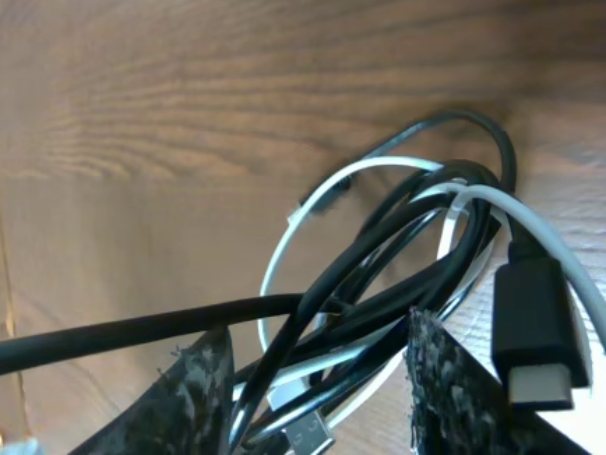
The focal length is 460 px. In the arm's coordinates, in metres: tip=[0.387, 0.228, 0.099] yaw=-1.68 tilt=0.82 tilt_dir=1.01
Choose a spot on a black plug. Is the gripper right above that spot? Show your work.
Black plug: pixel (538, 318)
Where the gripper would land: (413, 318)
Offset right in the image ~ 0.038 m
Offset up in the image ~ 0.016 m
Image right, in the arm's axes = (cos(yaw), sin(yaw)) = (cos(-1.68), sin(-1.68)) = (-0.109, -0.994)
Image up, in the arm's axes = (-sin(yaw), cos(yaw)) = (0.994, -0.109)
Move = offset right * image right + offset up * image up = 0.038 * (-0.109, -0.994) + 0.016 * (0.994, -0.109) = (0.012, -0.040) m
Target = tip + move = (0.387, 0.228) + (0.012, -0.040) = (0.399, 0.188) m
Length of the move = sqrt(0.012**2 + (-0.040)**2) = 0.042 m
Lined up (within 0.02 m)? 0.042 >= 0.02, so no
